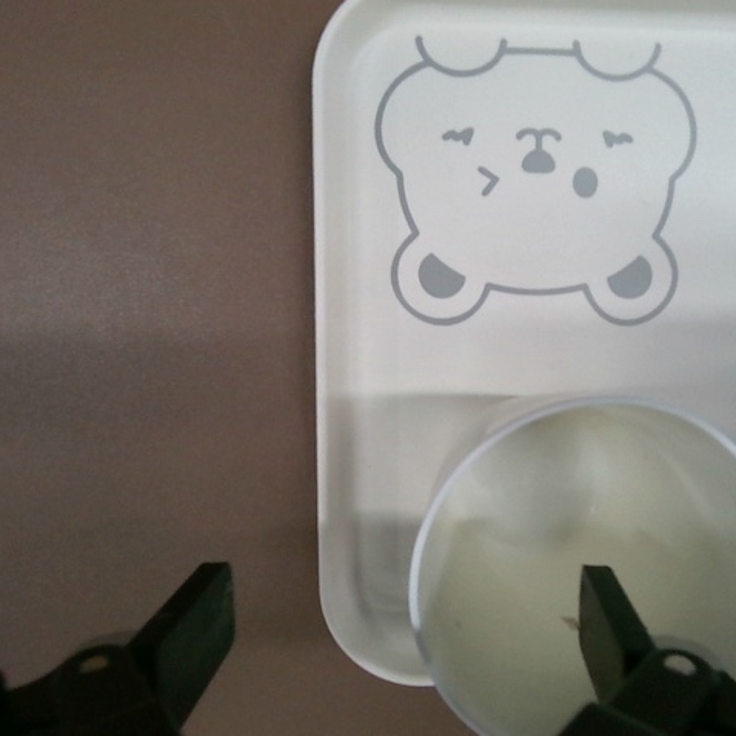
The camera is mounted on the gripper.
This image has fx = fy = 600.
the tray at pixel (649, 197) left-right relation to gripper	right
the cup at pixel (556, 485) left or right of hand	right
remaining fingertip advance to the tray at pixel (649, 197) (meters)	0.04
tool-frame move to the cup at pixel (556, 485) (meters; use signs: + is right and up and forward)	0.05, 0.02, 0.03
